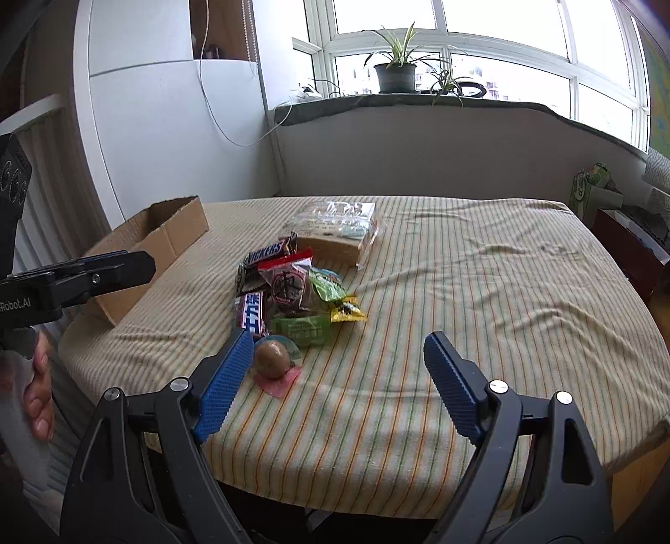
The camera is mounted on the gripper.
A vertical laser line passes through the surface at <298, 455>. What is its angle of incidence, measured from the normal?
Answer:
0 degrees.
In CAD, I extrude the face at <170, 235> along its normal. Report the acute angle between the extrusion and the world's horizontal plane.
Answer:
5 degrees.
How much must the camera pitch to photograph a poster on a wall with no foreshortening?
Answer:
37 degrees.
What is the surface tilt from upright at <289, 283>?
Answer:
73 degrees.
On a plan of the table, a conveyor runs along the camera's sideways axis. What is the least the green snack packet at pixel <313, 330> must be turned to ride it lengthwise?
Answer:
3 degrees.
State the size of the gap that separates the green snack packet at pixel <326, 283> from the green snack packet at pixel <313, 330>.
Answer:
0.6 inches.
